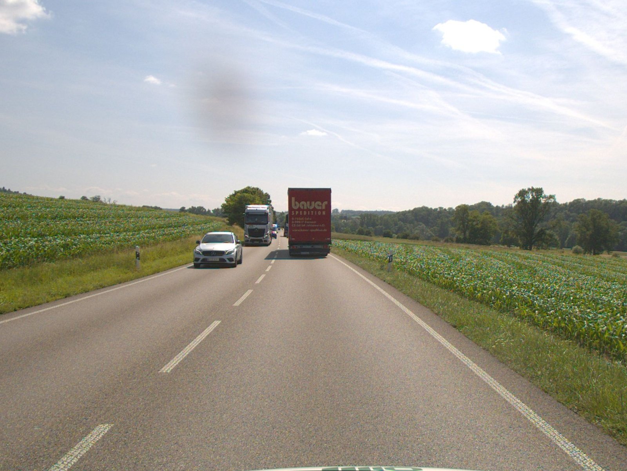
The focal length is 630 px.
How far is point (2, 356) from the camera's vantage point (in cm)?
784

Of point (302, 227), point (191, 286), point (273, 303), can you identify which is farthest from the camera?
point (302, 227)

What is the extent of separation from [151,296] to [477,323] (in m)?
8.12

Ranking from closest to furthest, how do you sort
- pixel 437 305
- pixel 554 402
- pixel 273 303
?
pixel 554 402, pixel 437 305, pixel 273 303

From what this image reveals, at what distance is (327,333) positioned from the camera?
31.8ft

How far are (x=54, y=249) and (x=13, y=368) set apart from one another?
58.3 ft

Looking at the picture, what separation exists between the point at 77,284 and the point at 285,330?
29.6ft

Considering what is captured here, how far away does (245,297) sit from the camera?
1489 cm

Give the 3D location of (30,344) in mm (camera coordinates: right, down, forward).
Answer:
(-3824, 1408, 8735)

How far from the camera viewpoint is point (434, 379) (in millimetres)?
6578

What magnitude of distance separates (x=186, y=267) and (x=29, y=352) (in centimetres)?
1907

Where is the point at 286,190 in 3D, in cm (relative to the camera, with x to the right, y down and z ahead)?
(-157, -245, 3657)

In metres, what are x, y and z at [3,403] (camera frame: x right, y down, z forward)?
(-2.76, 1.42, 5.75)

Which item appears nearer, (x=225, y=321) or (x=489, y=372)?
(x=489, y=372)

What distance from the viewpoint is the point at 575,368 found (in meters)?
6.63

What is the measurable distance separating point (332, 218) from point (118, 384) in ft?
98.8

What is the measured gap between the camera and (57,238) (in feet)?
92.1

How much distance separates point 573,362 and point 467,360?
1.21m

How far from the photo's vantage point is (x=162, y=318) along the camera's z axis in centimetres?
1132

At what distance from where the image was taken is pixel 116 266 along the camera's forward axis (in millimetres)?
25331

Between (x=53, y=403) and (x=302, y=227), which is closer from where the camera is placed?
(x=53, y=403)

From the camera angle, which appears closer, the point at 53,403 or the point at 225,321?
the point at 53,403

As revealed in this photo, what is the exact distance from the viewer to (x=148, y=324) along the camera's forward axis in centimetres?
1062
